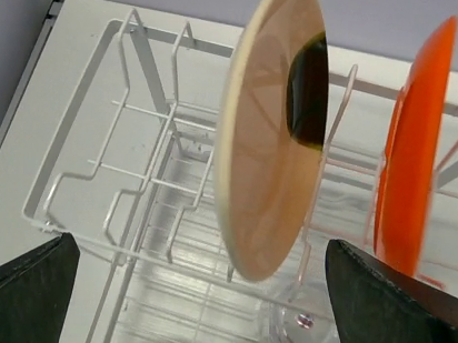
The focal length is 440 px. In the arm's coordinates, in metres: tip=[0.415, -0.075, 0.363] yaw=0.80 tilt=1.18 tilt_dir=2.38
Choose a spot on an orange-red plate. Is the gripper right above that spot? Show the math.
Orange-red plate: pixel (412, 137)
Where the gripper would land: (219, 305)
Gap right in the picture ≈ 0.080 m
Gap up in the picture ≈ 0.043 m
Picture right, in the arm's axes = (cos(yaw), sin(yaw)) = (cos(0.80), sin(0.80)) = (0.697, 0.717)
Picture up, in the arm's axes = (-sin(yaw), cos(yaw)) = (-0.717, 0.697)
Move = gap right × picture right + gap up × picture up = 0.080 × (0.697, 0.717) + 0.043 × (-0.717, 0.697) = (0.025, 0.087) m
New position = tip + move = (0.415, -0.075) + (0.025, 0.087) = (0.440, 0.012) m
Length of the move = √(0.025² + 0.087²) = 0.091 m
Lined up (within 0.02 m)? 0.091 ≥ 0.02, so no
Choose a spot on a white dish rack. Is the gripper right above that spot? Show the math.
White dish rack: pixel (176, 302)
Where the gripper would land: (219, 305)
Gap right in the picture ≈ -0.049 m
Gap up in the picture ≈ 0.003 m
Picture right, in the arm's axes = (cos(yaw), sin(yaw)) = (cos(0.80), sin(0.80)) = (0.697, 0.717)
Picture up, in the arm's axes = (-sin(yaw), cos(yaw)) = (-0.717, 0.697)
Move = gap right × picture right + gap up × picture up = -0.049 × (0.697, 0.717) + 0.003 × (-0.717, 0.697) = (-0.036, -0.033) m
New position = tip + move = (0.415, -0.075) + (-0.036, -0.033) = (0.379, -0.108) m
Length of the move = √((-0.036)² + (-0.033)²) = 0.049 m
Lined up (within 0.02 m)? 0.049 ≥ 0.02, so no
